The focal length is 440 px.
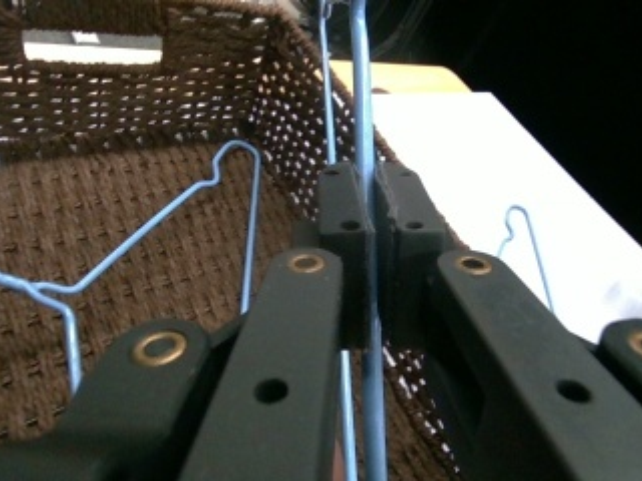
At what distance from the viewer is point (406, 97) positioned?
2.026 feet

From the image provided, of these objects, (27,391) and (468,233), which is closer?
(27,391)

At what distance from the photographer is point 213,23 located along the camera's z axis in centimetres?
31.4

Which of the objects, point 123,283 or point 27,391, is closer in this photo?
point 27,391

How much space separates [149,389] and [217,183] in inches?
12.52

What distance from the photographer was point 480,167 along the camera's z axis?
579 millimetres

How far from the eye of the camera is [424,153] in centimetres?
53.9

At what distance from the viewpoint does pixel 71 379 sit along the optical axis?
0.769 feet

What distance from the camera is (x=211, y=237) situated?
1.071ft

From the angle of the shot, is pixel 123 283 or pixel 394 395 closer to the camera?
pixel 123 283

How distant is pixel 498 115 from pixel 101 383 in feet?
2.542

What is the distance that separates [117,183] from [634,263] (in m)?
0.656

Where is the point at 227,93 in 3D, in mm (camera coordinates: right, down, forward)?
(-78, -125, 371)

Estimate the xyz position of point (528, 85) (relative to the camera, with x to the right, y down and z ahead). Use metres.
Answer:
(0.658, -0.493, 1.345)

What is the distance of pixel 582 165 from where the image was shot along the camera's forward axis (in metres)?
1.180

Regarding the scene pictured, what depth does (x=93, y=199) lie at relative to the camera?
0.306 m

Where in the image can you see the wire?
[362,121]

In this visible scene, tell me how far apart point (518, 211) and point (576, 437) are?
55.5 centimetres
